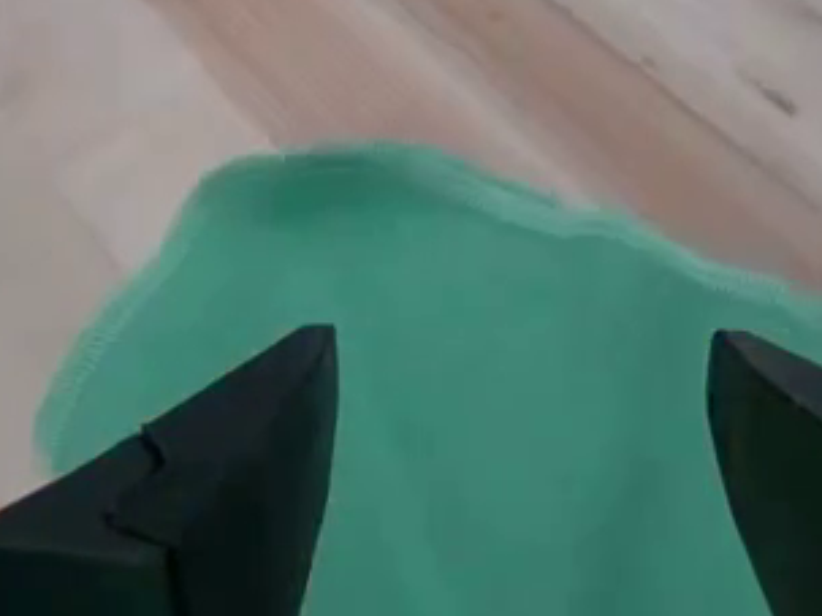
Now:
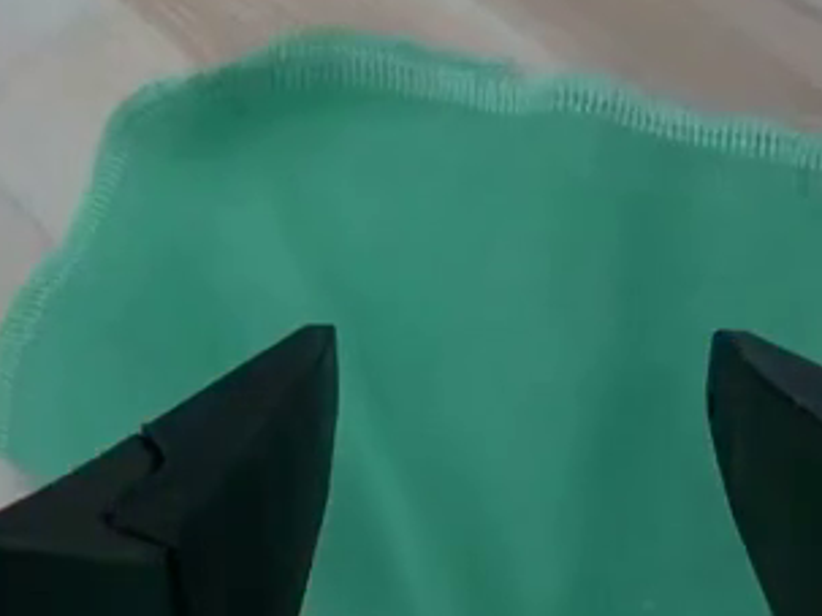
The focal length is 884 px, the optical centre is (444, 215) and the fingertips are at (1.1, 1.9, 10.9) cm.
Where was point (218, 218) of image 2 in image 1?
[281, 275]
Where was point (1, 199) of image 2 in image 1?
[83, 232]
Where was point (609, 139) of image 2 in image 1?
[631, 267]
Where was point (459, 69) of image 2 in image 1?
[510, 192]
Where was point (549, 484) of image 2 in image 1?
[550, 541]
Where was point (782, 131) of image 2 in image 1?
[777, 286]
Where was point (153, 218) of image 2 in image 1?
[222, 266]
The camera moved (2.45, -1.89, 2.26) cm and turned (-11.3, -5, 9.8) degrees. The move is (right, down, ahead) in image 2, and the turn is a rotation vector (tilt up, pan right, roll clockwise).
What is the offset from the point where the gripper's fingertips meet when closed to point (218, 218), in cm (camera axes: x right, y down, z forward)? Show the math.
In image 1: (281, 275)
Lens distortion: small
With the camera's turn undone = (281, 275) rotated by (11.3, 5, -9.8) degrees = (357, 121)
Disparity in x = 357 - 218 = 139 px
Pixels from centre = 357 - 444 = -87 px
Depth = (focal length * move right - pixels from centre * move ahead) / disparity = (884 * 2.45 - (-87) * 2.26) / 139 = (2165.8 - (-196.62)) / 139 = 2362.42 / 139 = 17.0 cm
Right of the camera = (x - centre x) * depth / focal length = (218 - 444) * 17.0 / 884 = -4.3 cm
Down from the camera = (y - centre y) * depth / focal length = (218 - 215) * 17.0 / 884 = 0.1 cm
From the fingertips = (right, down, depth) - fingertips = (-4.3, 0.1, 17.0) - (1.1, 1.9, 10.9) = (-5.4, -1.8, 6.1) cm
Would the fingertips close on that exact spot? no
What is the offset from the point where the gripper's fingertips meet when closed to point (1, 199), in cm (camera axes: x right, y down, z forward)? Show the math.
In image 1: (83, 232)
Lens distortion: small
With the camera's turn undone = (83, 232) rotated by (11.3, 5, -9.8) degrees = (160, 113)
Disparity in x = 160 - 1 = 159 px
Pixels from centre = 160 - 444 = -284 px
Depth = (focal length * move right - pixels from centre * move ahead) / disparity = (884 * 2.45 - (-284) * 2.26) / 159 = (2165.8 - (-641.84)) / 159 = 2807.64 / 159 = 17.7 cm
Right of the camera = (x - centre x) * depth / focal length = (1 - 444) * 17.7 / 884 = -8.9 cm
Down from the camera = (y - centre y) * depth / focal length = (199 - 215) * 17.7 / 884 = -0.3 cm
From the fingertips = (right, down, depth) - fingertips = (-8.9, -0.3, 17.7) - (1.1, 1.9, 10.9) = (-10.0, -2.2, 6.8) cm
Would the fingertips close on that exact spot? no
